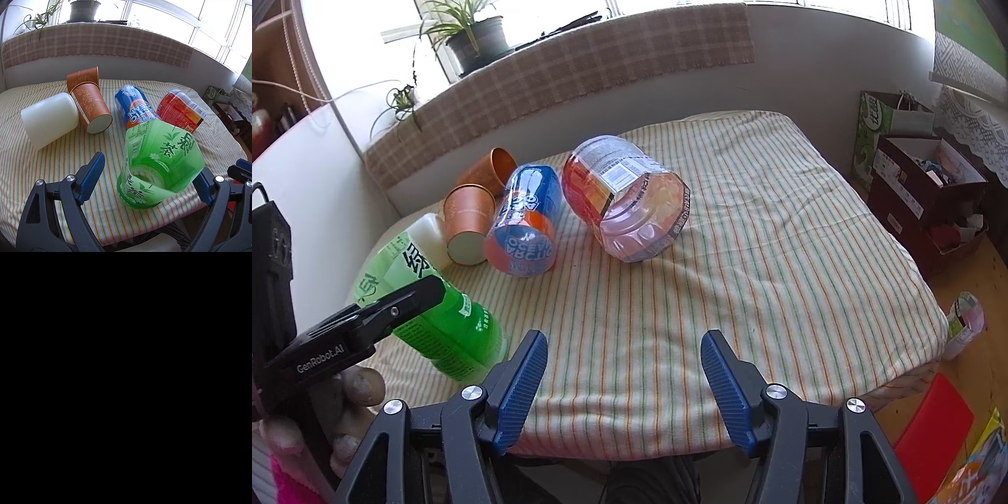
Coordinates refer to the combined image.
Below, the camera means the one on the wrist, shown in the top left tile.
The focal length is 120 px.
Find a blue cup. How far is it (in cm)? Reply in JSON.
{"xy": [133, 105], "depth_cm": 21.0}
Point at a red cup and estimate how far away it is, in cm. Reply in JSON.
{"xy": [180, 112], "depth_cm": 22.6}
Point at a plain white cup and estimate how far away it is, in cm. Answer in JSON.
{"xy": [48, 120], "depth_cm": 13.3}
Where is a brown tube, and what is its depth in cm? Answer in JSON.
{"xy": [89, 105], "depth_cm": 18.1}
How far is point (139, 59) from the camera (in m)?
0.458
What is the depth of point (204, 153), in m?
0.248
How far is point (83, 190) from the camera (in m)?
0.062
